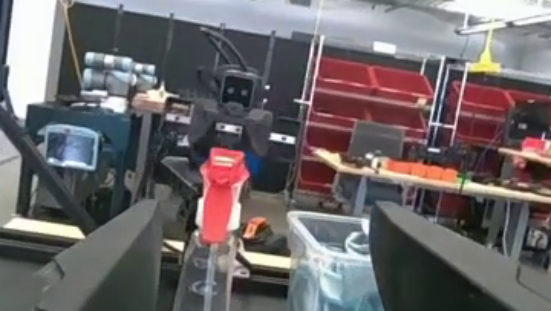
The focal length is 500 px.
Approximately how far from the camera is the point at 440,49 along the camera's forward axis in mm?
5245

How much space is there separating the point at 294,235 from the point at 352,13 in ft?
15.674

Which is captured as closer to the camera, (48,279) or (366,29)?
(48,279)

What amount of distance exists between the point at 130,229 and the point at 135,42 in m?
4.620

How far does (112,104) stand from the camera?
2.786 metres

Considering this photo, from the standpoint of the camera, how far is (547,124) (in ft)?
13.615

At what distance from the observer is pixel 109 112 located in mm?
2728

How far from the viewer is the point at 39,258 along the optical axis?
29.19 inches

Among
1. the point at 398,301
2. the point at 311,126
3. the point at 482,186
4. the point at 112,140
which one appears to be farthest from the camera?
the point at 311,126

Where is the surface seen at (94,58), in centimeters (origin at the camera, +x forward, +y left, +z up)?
(281.1, 107.6, 57.0)

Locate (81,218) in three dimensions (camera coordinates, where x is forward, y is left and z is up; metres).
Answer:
(0.747, 0.302, -0.098)

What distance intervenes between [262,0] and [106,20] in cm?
159.6

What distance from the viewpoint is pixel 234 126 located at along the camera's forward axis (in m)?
0.624

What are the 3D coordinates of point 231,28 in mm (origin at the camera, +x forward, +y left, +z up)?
(4972, 453, 1292)

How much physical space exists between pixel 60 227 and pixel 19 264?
17.6 centimetres

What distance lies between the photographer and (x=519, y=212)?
3715 mm

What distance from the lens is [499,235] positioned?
4322 mm

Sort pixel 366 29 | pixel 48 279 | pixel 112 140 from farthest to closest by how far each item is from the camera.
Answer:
pixel 366 29 > pixel 112 140 > pixel 48 279

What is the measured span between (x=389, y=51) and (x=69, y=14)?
10.136ft

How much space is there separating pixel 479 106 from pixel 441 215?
42.36 inches

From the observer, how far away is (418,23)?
5.228 m

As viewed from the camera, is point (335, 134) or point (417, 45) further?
point (417, 45)
